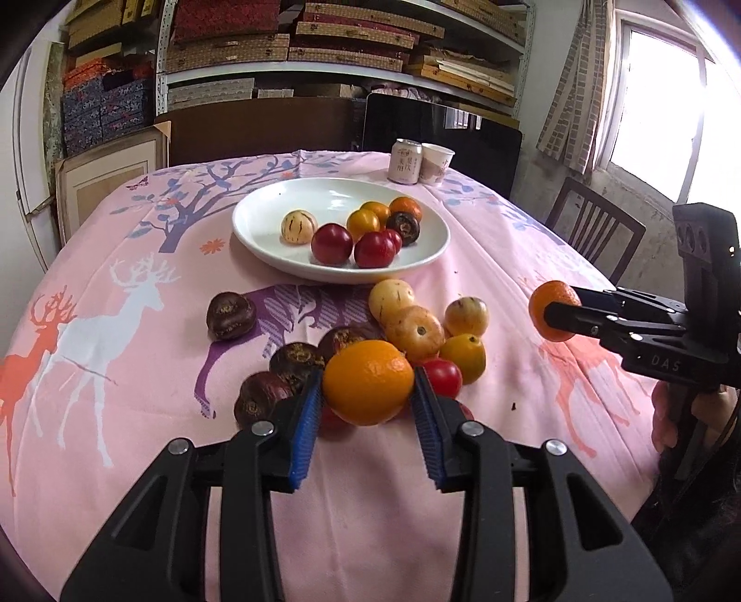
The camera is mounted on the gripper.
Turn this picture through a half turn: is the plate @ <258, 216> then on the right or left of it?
right
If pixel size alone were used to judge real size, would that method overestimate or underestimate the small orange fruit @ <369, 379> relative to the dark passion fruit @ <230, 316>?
overestimate
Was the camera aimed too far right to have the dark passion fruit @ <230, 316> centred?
yes
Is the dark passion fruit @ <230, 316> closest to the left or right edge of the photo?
left
